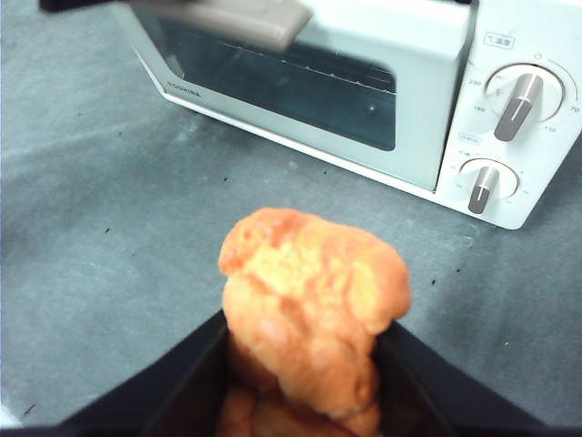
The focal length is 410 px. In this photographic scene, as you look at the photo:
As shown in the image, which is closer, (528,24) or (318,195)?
(528,24)

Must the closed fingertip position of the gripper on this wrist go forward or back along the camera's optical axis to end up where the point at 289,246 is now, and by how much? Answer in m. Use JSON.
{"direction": "back", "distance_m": 0.025}

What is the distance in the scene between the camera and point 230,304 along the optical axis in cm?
10.0

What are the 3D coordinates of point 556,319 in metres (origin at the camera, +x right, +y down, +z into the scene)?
(0.185, 0.073, 0.296)

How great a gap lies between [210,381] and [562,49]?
0.20 metres

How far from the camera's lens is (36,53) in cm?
56.8

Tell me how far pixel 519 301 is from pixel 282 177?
8.88 inches

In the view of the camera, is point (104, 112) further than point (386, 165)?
Yes

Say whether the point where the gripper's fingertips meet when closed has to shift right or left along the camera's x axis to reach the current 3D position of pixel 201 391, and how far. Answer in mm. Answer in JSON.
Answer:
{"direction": "left", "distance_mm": 22}

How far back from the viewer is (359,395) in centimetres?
8.7

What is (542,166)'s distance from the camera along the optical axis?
9.47 inches

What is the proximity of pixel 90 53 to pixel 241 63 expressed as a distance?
9.73 inches

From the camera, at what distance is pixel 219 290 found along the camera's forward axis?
348 mm

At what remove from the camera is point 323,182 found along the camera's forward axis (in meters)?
0.39

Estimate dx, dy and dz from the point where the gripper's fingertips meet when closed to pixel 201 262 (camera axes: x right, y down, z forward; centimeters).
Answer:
(-8.7, 1.1, 24.1)

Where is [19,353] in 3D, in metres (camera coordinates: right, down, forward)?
(-0.236, 0.116, 0.347)

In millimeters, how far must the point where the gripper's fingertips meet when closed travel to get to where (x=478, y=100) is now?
169

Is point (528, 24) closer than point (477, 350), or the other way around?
point (528, 24)

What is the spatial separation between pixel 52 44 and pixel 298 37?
477mm

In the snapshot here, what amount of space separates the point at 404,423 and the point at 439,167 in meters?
0.23

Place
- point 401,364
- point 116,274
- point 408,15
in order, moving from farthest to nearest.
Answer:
point 116,274 → point 408,15 → point 401,364

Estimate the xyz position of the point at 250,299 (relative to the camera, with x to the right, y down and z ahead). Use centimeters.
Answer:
(-1.1, 1.9, 9.5)

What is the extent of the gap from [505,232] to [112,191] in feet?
1.22

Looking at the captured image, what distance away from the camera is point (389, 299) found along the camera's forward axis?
3.63 inches

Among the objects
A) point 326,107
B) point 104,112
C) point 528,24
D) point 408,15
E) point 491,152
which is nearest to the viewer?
point 528,24

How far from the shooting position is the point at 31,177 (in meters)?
0.45

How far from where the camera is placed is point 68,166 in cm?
44.8
